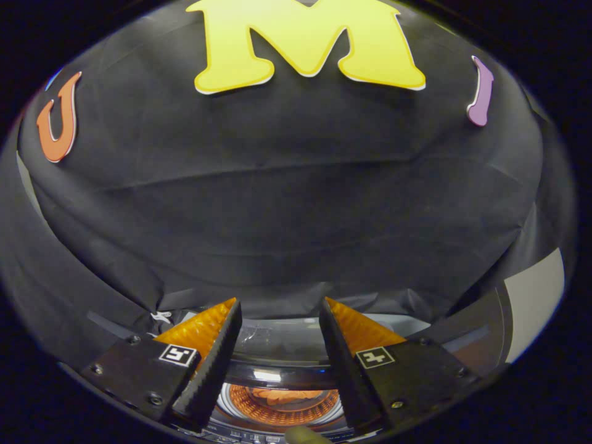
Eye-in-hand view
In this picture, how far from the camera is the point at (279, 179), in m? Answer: 0.366 m
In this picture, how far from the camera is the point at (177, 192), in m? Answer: 0.365 m
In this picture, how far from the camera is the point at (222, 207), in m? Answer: 0.411 m
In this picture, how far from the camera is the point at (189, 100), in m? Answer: 0.223 m
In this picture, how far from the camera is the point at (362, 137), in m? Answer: 0.306 m
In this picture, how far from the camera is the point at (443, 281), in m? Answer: 0.698 m
